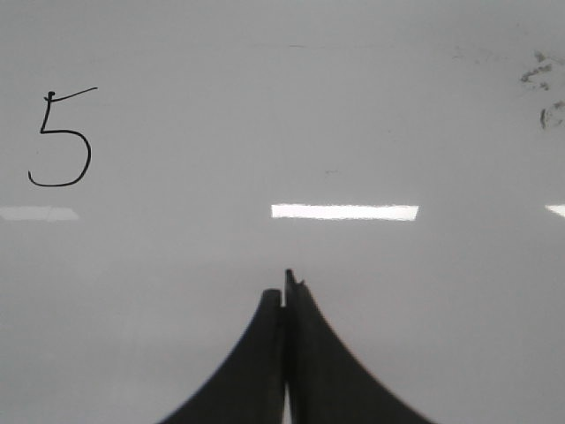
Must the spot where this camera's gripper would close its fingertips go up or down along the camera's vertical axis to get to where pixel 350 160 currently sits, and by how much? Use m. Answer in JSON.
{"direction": "up", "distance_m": 0.063}

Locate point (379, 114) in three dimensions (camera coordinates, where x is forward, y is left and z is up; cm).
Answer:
(33.1, -7.5, 6.6)

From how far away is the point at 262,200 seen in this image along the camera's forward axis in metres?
0.329

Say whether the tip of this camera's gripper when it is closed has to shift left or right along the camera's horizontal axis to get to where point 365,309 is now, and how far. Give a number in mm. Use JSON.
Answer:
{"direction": "right", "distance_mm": 60}

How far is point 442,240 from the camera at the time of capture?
1.043 ft

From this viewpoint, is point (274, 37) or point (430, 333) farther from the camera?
point (274, 37)

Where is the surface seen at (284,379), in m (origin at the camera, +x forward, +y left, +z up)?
(0.085, -0.001, -0.035)

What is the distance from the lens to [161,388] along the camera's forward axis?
0.321m

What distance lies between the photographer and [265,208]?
0.328 meters

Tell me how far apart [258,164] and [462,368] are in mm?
207

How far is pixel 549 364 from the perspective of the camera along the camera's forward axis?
30.5cm

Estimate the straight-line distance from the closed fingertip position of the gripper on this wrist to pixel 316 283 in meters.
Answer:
0.207

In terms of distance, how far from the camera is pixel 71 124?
1.130 ft

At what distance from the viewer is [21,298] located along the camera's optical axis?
1.097 ft

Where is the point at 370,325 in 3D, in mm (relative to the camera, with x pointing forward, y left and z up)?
(315, -65, -89)

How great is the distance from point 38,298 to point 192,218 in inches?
5.19

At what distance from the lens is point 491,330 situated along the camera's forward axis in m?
0.310

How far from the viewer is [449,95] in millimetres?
329

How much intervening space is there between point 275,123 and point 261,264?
0.355 ft

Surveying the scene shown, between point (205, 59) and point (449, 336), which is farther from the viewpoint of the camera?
point (205, 59)

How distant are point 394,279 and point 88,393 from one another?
240 millimetres

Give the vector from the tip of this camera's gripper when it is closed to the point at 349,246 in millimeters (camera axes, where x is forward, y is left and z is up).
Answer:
(205, -48, -1)

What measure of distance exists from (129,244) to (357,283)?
174mm

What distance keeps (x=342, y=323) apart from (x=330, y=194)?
0.310 feet
